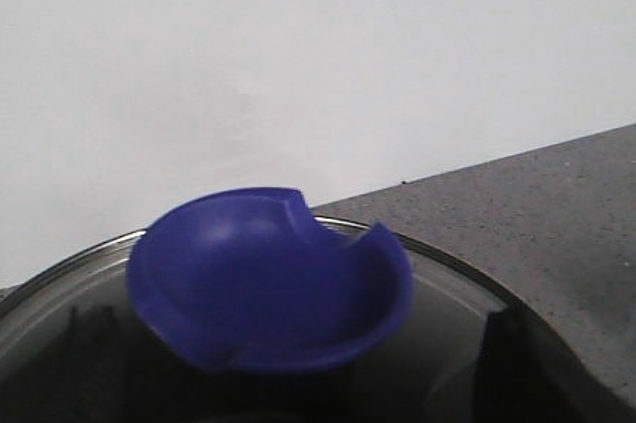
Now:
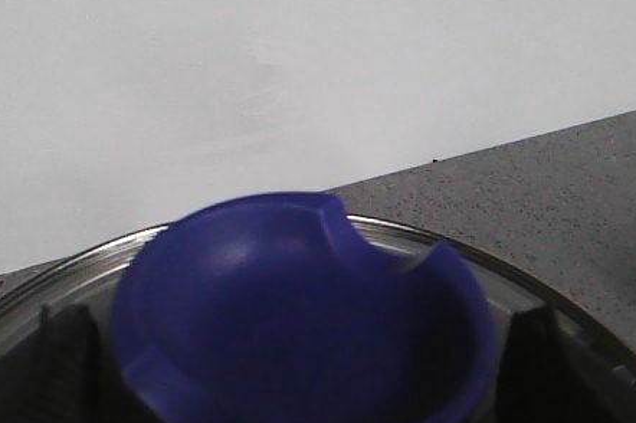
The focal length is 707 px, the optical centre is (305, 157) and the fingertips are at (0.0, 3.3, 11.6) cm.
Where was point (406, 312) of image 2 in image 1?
[351, 273]
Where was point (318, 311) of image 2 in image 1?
[284, 275]
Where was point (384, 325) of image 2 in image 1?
[334, 283]
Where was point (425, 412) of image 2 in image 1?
[360, 337]
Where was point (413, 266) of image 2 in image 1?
[355, 241]
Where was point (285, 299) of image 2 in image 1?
[258, 268]
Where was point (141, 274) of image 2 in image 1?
[148, 247]
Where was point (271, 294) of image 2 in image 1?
[247, 264]
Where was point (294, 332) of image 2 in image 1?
[265, 290]
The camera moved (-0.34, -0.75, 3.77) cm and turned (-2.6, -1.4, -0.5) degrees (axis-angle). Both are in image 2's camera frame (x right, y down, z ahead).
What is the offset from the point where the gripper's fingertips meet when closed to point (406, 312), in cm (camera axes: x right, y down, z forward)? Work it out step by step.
Same point in image 1: (351, 273)
Lens distortion: small
Without the rotation = (351, 273) rotated by (2.6, 1.4, 0.5) degrees = (367, 241)
Shift in y = 241 − 312 = -71 px
Pixels from centre = 241 − 157 = 84 px
Depth = (focal length × move down − pixels from centre × move ahead) ÷ shift = (707 × (-0.75) − 84 × 3.77) ÷ (-71) = (-530.25 − 316.68) ÷ (-71) = -846.93 ÷ (-71) = 11.9 cm
Right of the camera = (x − centre x) × depth ÷ focal length = (406 − 305) × 11.9 ÷ 707 = 1.7 cm
Down from the camera = (y − centre y) × depth ÷ focal length = (312 − 157) × 11.9 ÷ 707 = 2.6 cm
Offset = (right, down, depth) − fingertips = (1.7, 2.6, 11.9) − (0.0, 3.3, 11.6) = (1.7, -0.7, 0.3) cm
Between the fingers? yes
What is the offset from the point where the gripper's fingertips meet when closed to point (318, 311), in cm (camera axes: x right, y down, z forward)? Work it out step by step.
Same point in image 1: (284, 275)
Lens distortion: small
Without the rotation = (284, 275) rotated by (2.6, 1.4, 0.5) degrees = (300, 242)
Shift in y = 242 − 311 = -69 px
Pixels from centre = 242 − 157 = 85 px
Depth = (focal length × move down − pixels from centre × move ahead) ÷ shift = (707 × (-0.75) − 85 × 3.77) ÷ (-69) = (-530.25 − 320.45) ÷ (-69) = -850.7 ÷ (-69) = 12.3 cm
Right of the camera = (x − centre x) × depth ÷ focal length = (318 − 305) × 12.3 ÷ 707 = 0.2 cm
Down from the camera = (y − centre y) × depth ÷ focal length = (311 − 157) × 12.3 ÷ 707 = 2.7 cm
Offset = (right, down, depth) − fingertips = (0.2, 2.7, 12.3) − (0.0, 3.3, 11.6) = (0.2, -0.6, 0.7) cm
Between the fingers? maybe
